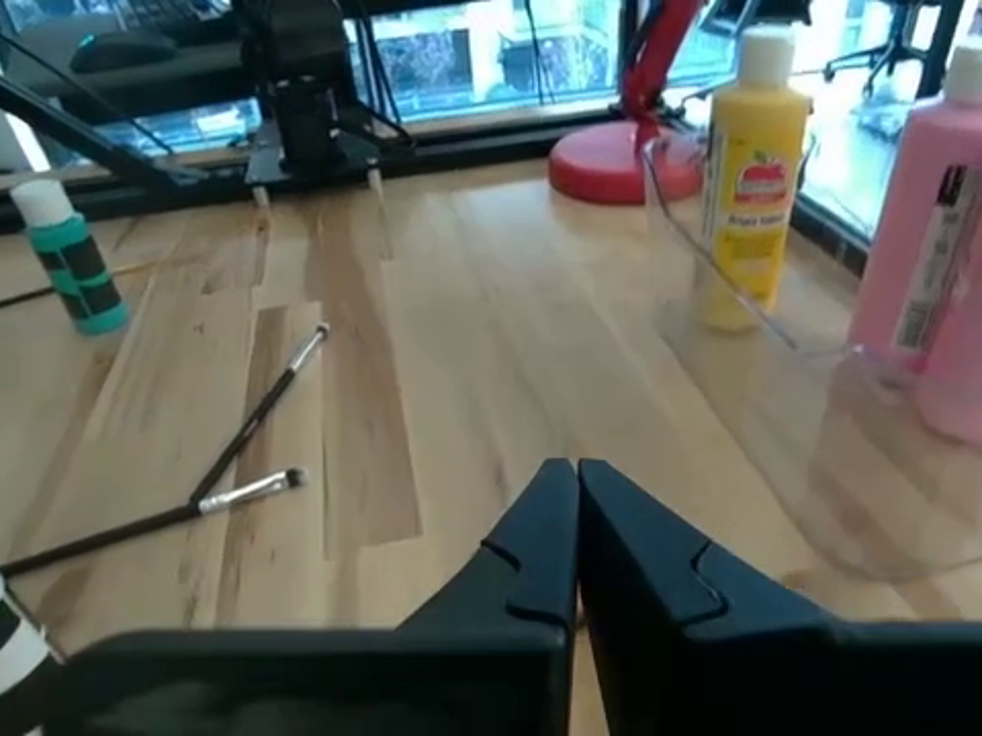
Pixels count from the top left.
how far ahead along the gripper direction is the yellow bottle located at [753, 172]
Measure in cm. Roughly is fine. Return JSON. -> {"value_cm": 26}
